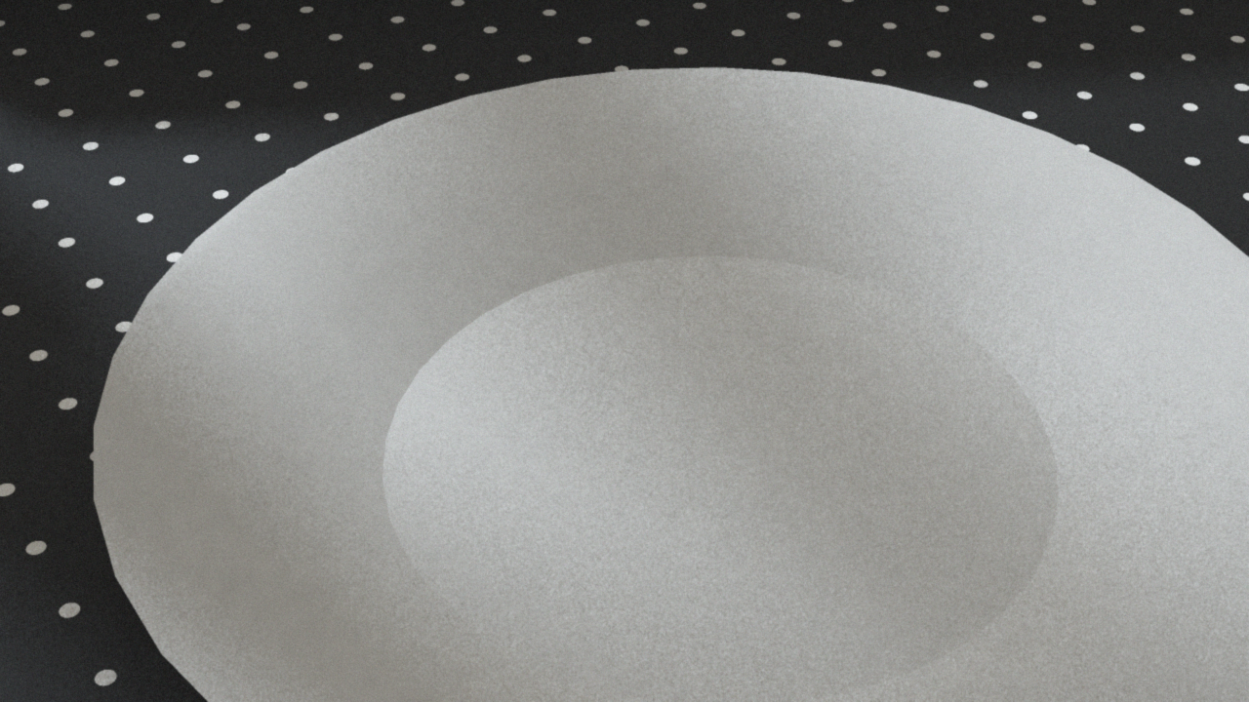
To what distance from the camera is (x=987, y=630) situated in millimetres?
223

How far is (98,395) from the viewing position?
0.871ft

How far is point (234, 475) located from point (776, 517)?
0.232 feet

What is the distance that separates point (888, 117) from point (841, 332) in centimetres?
4.5

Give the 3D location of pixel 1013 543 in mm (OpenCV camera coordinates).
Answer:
(51, 25, 236)

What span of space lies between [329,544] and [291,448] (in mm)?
19

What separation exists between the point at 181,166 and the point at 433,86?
50mm

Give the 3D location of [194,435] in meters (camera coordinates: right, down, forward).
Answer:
(-0.056, 0.011, 0.237)

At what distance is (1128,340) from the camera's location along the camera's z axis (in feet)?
0.847

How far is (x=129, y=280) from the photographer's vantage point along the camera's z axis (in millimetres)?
288

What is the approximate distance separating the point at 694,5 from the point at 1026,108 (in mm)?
72

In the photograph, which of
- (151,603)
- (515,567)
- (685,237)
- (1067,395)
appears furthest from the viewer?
(685,237)

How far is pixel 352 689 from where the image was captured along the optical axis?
203 millimetres

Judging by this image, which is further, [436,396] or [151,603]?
[436,396]

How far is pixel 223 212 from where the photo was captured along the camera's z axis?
0.303m

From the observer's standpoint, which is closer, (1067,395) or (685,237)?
(1067,395)

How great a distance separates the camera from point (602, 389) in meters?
0.260

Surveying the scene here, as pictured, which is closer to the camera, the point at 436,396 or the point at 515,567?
the point at 515,567

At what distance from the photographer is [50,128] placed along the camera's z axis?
1.065 ft

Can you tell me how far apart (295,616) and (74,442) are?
62 mm

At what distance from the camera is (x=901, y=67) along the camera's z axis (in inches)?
13.47

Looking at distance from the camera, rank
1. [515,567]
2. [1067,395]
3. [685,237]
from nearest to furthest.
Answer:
1. [515,567]
2. [1067,395]
3. [685,237]

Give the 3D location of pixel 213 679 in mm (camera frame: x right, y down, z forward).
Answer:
(-45, 36, 199)
